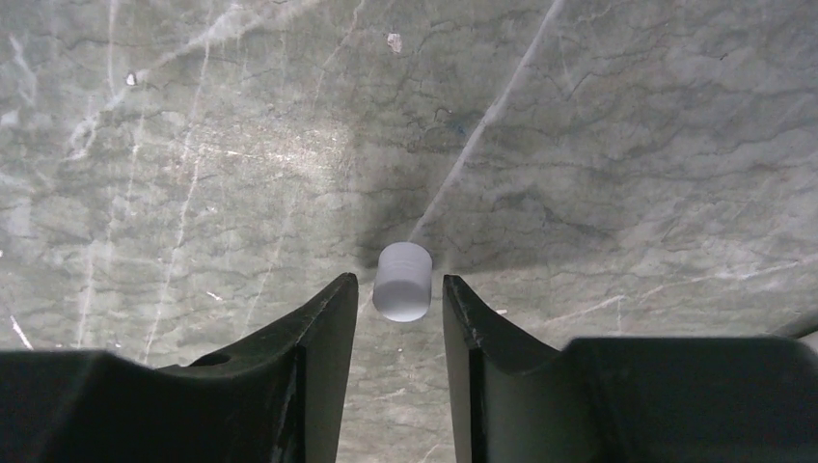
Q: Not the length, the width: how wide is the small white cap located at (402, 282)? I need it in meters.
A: 0.020 meters
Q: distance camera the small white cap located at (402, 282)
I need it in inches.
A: 5.5 inches
